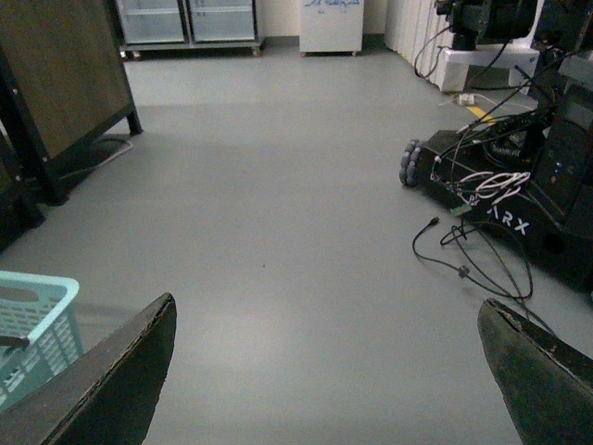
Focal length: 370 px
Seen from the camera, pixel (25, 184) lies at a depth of one hundred ten centimetres.
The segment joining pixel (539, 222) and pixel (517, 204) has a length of six centimetres.
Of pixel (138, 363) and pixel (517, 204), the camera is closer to pixel (138, 363).
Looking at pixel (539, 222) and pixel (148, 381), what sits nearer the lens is pixel (148, 381).
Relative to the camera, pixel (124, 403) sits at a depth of seven centimetres.
